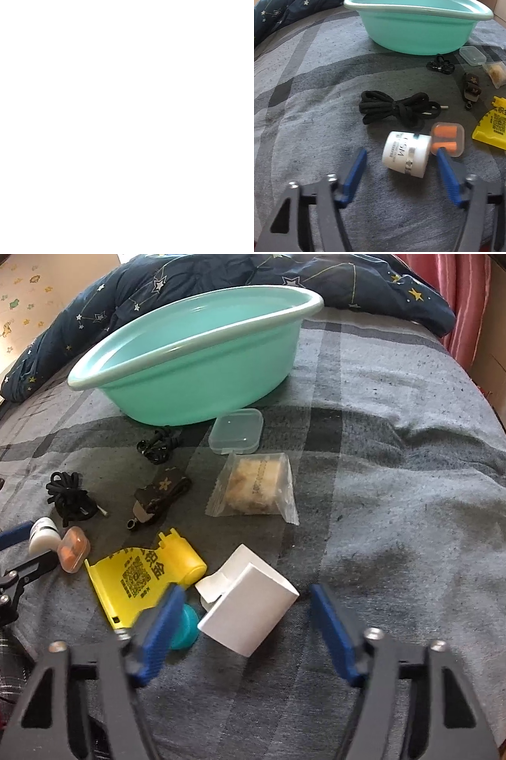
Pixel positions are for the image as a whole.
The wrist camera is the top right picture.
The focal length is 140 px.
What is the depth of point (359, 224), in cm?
9.4
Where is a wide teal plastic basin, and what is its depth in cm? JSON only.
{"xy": [417, 25], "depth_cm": 14.7}
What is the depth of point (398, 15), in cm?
13.4
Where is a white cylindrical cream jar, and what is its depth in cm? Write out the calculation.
Pixel: (406, 153)
Edge pixels: (384, 146), (428, 158)
Apparent size = sqrt((428 - 384)^2 + (158 - 146)^2) = 46 px
Physical size ≈ 3.7 cm
Depth = focal length * physical size / apparent size = 140 * 3.7 / 46 = 11.3 cm
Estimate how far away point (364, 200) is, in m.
0.107
